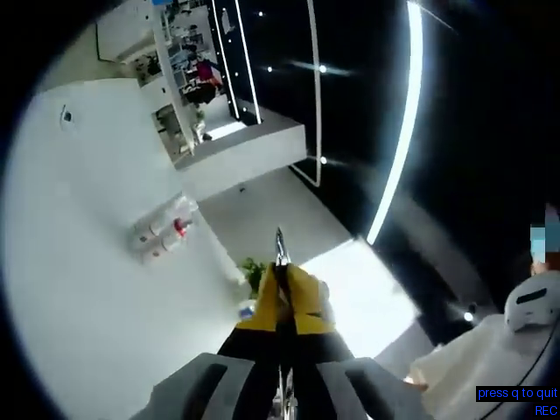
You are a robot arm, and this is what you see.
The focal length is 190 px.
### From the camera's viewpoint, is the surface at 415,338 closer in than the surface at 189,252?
nope

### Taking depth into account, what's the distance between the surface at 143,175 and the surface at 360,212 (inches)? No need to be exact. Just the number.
129

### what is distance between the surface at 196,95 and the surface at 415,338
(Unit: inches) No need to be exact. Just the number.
234

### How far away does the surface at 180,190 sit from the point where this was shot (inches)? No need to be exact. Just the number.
35

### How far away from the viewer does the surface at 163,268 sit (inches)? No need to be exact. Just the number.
16

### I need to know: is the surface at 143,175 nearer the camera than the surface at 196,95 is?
yep

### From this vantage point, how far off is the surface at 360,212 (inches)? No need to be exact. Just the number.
126

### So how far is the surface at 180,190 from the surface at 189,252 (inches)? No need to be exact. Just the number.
17

